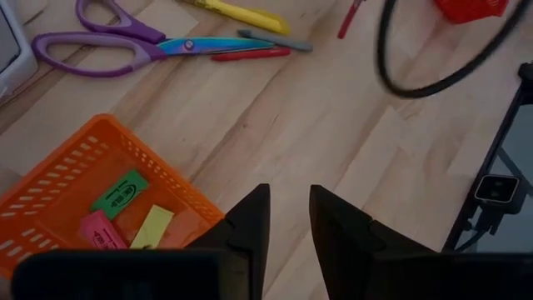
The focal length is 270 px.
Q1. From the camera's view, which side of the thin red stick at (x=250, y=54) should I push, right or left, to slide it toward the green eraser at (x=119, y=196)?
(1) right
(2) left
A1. (1)

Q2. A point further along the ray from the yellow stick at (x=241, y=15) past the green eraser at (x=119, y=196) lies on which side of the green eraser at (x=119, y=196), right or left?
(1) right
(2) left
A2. (2)

